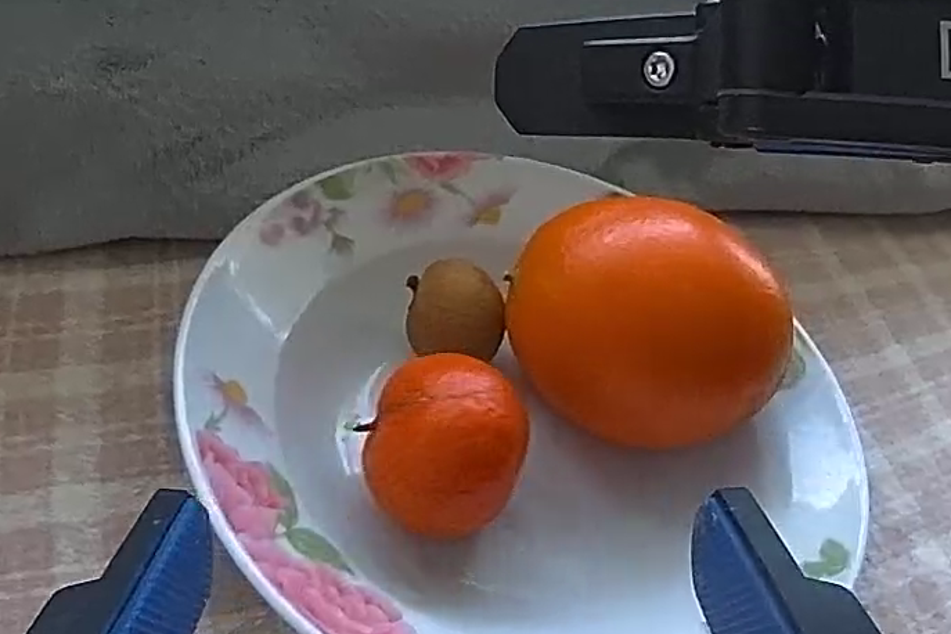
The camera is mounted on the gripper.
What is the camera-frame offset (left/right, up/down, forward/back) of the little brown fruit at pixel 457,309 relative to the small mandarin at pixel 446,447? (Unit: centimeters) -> right 0.3, up 2.7, forward 4.6
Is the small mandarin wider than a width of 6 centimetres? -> no
